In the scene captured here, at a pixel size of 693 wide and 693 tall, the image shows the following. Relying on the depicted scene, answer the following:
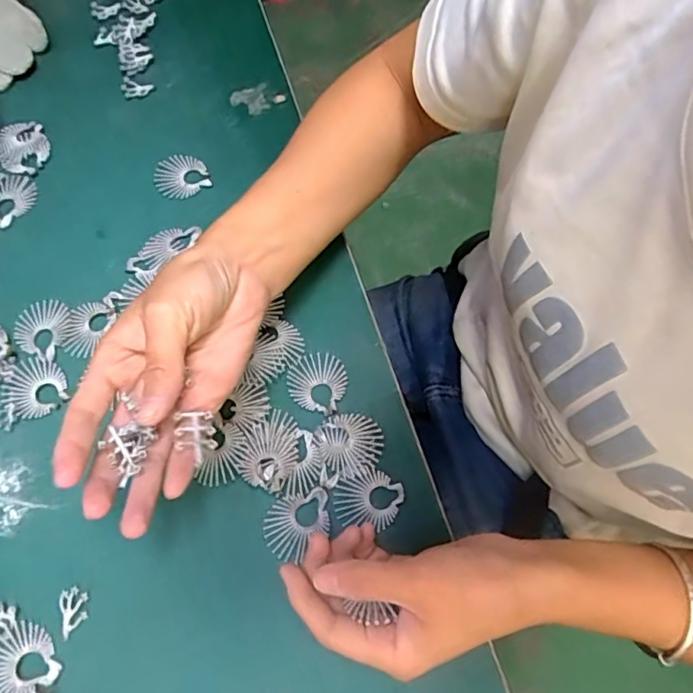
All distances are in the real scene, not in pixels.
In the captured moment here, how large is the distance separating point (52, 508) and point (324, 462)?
0.579 feet

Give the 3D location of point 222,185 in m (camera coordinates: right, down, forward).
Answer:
(-0.100, -0.130, 0.425)

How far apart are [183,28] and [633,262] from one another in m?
0.459

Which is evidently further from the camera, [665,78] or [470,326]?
[470,326]

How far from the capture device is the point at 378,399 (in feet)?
1.176

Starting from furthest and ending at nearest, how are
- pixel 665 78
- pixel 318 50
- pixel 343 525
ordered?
1. pixel 318 50
2. pixel 343 525
3. pixel 665 78

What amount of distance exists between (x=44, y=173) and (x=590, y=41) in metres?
0.404

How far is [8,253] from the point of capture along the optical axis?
40.1 centimetres

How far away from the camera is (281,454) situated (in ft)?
1.121

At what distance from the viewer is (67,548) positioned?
0.327m

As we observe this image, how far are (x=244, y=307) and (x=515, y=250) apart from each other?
150mm

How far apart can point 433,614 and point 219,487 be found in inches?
6.02

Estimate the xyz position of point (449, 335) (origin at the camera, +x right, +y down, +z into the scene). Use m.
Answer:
(0.094, -0.010, 0.478)

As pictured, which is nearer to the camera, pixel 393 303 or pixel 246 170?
pixel 246 170

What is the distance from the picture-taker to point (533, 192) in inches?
10.55

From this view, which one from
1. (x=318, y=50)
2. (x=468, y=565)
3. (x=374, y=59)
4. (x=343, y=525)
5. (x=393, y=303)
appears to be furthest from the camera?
(x=318, y=50)

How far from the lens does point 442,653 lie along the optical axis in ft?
0.828

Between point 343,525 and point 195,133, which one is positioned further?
point 195,133

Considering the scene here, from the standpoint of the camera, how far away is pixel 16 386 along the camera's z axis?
0.361 m

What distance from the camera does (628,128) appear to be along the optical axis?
23.0 centimetres

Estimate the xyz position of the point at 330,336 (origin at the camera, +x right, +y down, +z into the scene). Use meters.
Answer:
(-0.011, -0.007, 0.376)

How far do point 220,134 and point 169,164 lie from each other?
0.051 m

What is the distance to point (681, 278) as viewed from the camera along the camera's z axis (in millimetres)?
220
